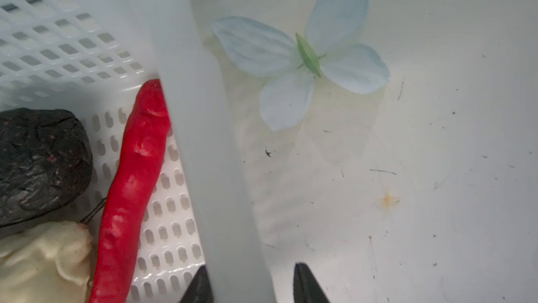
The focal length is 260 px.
- Suppose the photo fades out column by column, beginning on the right. Is the long red strip gone before the middle of the picture?
= no
- Would the long red strip appear on the right or left if this photo were shown mirrored?
= right
